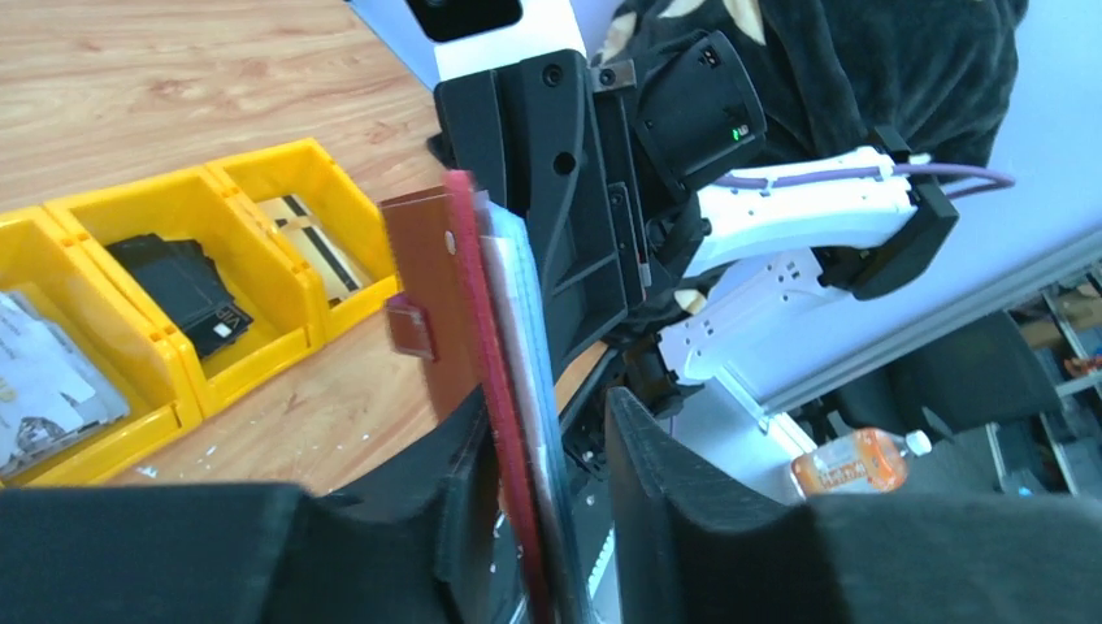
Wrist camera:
Need the yellow bin at (173, 207)'s length. Reply in plain English.
18.2 cm, roughly.
distance camera the yellow bin at (173, 207)
Reply in plain English.
Somewhere near 47.4 cm.
